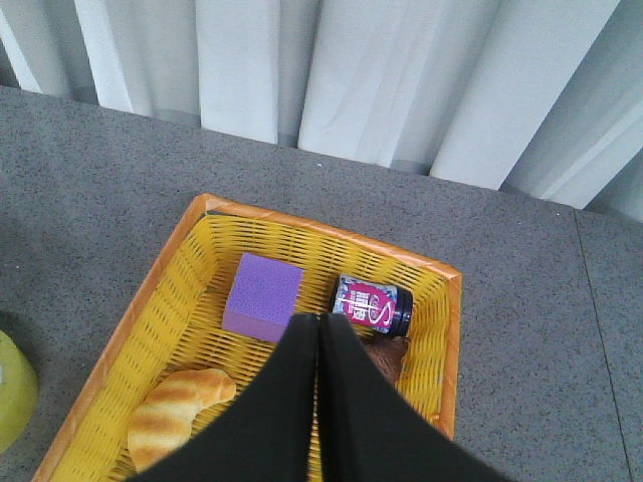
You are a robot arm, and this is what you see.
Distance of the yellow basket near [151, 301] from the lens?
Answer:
433 mm
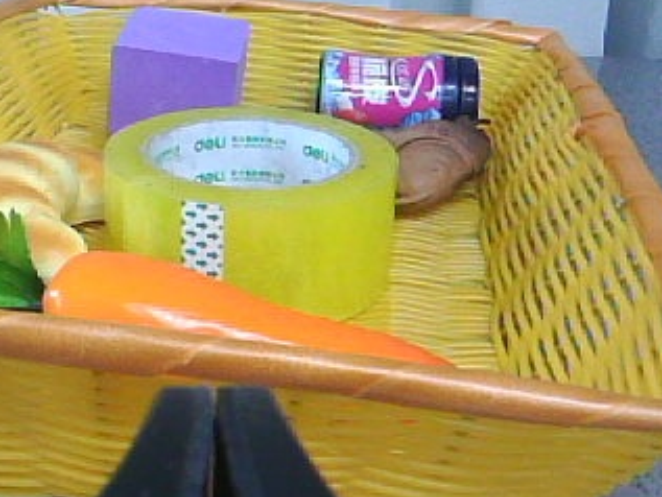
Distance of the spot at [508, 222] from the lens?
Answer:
429 mm
